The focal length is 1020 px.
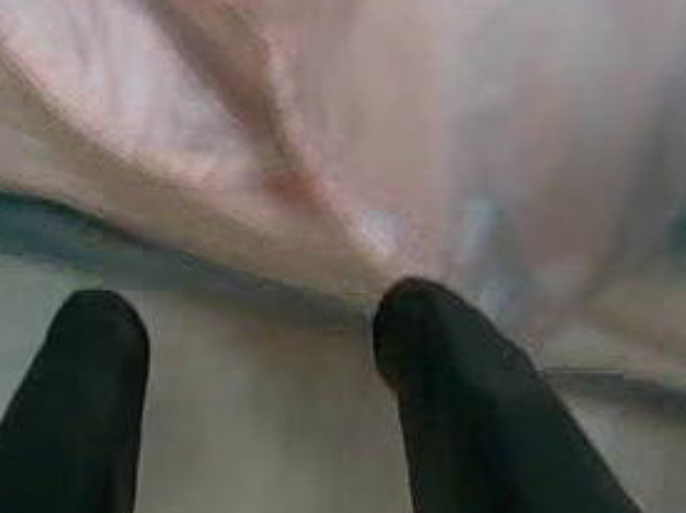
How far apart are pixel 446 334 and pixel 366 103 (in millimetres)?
165

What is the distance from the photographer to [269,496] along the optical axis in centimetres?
70.8

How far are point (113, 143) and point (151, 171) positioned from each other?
1.5 cm

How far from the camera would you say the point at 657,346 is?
1.455 ft

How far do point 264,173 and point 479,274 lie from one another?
2.99 inches

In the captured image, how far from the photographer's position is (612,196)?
262 mm

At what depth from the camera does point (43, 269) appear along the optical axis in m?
0.791

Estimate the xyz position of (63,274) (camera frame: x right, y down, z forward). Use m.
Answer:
(-0.220, 0.014, 0.787)

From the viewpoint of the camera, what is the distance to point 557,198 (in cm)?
25.7

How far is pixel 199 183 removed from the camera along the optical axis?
320 millimetres

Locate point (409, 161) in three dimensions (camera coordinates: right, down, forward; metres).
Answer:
(0.015, -0.023, 0.251)

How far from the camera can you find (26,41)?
32.5cm

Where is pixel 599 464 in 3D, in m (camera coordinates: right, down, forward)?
(0.018, 0.015, 0.080)

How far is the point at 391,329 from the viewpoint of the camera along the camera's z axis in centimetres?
10.3

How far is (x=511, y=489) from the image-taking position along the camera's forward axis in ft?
0.253

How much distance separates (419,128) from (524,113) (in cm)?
2.5
